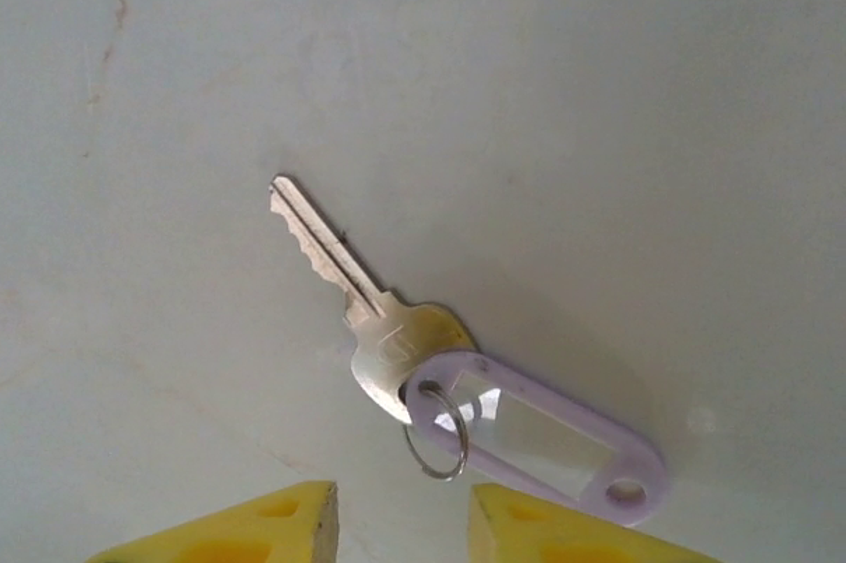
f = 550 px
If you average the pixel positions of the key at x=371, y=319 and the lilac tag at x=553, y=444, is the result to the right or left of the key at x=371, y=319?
right

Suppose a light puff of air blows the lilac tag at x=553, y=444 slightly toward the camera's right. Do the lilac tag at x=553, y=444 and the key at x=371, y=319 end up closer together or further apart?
further apart

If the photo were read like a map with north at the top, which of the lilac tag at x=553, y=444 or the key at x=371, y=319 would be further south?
the lilac tag

